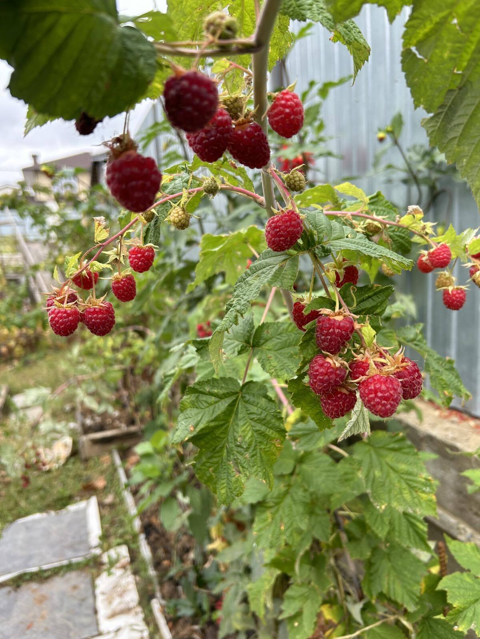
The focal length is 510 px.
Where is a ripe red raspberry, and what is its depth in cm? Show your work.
Position in the image: (133, 180)
Opposite edges: (121, 153), (146, 209)
Size in the image = √((146 - 121)² + (209 - 153)²) = 61 px
Real size ≈ 2.3 cm
Depth = focal length · real size / size in the image = 510 · 2.3 / 61 = 19.2 cm
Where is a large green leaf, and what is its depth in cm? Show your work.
Position in the image: (230, 433)
Opposite edges: (215, 379), (242, 491)
Size in the image = √((242 - 215)² + (491 - 379)²) = 115 px
Real size ≈ 6.9 cm
Depth = focal length · real size / size in the image = 510 · 6.9 / 115 = 30.6 cm
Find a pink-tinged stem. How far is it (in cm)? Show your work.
Position in the image: (282, 188)
Opposite edges: (270, 166), (295, 209)
Size in the image = √((295 - 270)² + (209 - 166)²) = 50 px
Real size ≈ 2.5 cm
Depth = focal length · real size / size in the image = 510 · 2.5 / 50 = 25.5 cm
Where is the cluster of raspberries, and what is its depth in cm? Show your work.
Position in the image: (357, 371)
Opposite edges: (299, 300), (393, 412)
Size in the image = √((393 - 299)² + (412 - 300)²) = 146 px
Real size ≈ 6.5 cm
Depth = focal length · real size / size in the image = 510 · 6.5 / 146 = 22.7 cm
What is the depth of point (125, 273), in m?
0.306
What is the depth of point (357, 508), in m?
0.424
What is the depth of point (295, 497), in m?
0.381
